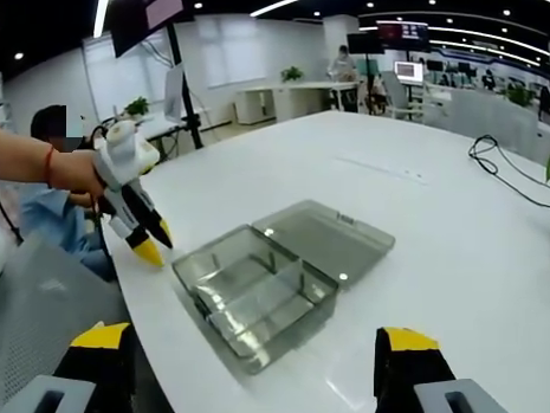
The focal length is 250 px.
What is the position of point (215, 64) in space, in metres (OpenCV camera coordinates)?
(-1.202, -3.066, 4.658)

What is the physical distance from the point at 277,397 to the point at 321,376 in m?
0.043

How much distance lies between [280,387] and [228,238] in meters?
0.192

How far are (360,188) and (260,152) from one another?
0.373 m

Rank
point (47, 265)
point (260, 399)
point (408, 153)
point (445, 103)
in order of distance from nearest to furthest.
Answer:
point (260, 399), point (47, 265), point (408, 153), point (445, 103)

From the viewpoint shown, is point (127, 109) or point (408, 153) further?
point (127, 109)

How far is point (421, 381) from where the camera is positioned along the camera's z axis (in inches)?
2.98

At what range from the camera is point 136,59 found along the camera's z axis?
12.682 ft

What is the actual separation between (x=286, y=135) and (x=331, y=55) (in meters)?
5.565

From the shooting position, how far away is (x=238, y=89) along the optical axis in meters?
5.102

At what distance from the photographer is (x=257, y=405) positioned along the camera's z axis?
164 millimetres

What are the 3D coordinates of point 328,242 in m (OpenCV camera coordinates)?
(0.068, 0.045, 0.314)

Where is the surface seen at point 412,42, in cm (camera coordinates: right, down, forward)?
(145.2, -170.7, 189.4)

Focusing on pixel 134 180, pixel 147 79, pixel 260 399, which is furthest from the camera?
pixel 147 79

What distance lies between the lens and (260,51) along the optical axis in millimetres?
5078

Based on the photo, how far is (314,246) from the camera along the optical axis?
308mm

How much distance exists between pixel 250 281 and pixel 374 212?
23.8 cm

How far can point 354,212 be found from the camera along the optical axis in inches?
16.08

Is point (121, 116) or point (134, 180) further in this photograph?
point (121, 116)

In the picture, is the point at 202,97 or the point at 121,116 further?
the point at 202,97

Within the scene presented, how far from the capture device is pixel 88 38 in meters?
3.108

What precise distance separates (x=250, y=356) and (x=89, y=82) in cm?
552.2

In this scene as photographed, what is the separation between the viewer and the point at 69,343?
0.492ft
